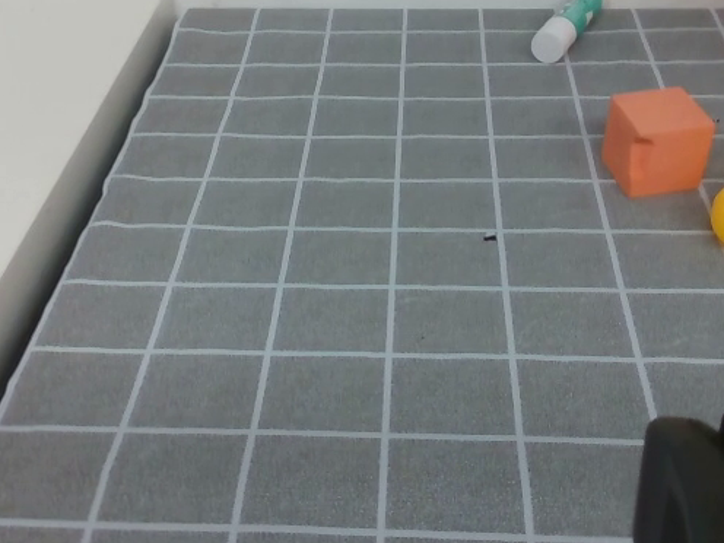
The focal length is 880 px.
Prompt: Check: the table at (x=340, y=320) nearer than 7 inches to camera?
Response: No.

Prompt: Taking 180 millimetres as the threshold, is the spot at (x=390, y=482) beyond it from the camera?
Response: Yes.

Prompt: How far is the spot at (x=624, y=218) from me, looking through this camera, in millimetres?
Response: Roughly 442 millimetres from the viewpoint.

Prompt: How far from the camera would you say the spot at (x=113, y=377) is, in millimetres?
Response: Approximately 371 millimetres.

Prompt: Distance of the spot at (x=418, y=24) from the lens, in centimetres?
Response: Maybe 60.9 centimetres.

